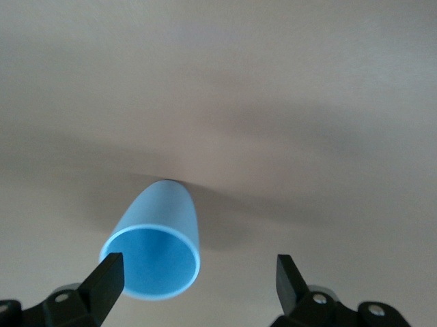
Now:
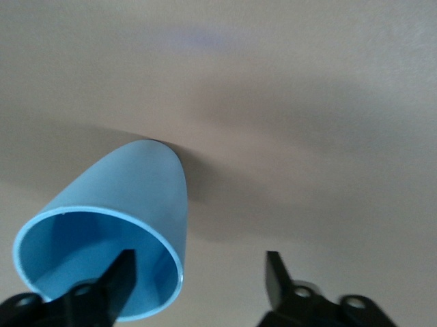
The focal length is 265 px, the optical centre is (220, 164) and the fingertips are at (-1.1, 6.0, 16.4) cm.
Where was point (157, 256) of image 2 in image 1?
[179, 256]
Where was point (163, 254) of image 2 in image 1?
[184, 253]
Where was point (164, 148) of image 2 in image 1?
[178, 184]
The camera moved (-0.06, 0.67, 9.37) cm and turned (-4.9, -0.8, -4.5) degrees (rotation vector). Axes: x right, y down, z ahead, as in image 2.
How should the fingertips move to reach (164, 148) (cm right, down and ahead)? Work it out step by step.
In image 1: (178, 184)
Lens distortion: small
Corrected for the turn = (178, 184) rotated by (4.9, 0.8, 4.5) degrees = (181, 158)
Disparity in x = 181 - 164 = 17 px
Pixels from centre = 181 - 220 = -39 px
Depth = (focal length * move right - pixels from centre * move ahead) / disparity = (265 * (-0.06) - (-39) * 9.37) / 17 = (-15.9 - (-365.43)) / 17 = 349.53 / 17 = 20.6 cm
Right of the camera = (x - centre x) * depth / focal length = (164 - 220) * 20.6 / 265 = -4.4 cm
Down from the camera = (y - centre y) * depth / focal length = (148 - 164) * 20.6 / 265 = -1.2 cm
Offset = (right, down, depth) - fingertips = (-4.4, -1.2, 20.6) - (-1.1, 6.0, 16.4) = (-3.3, -7.2, 4.2) cm
Is that point where the fingertips would close? no
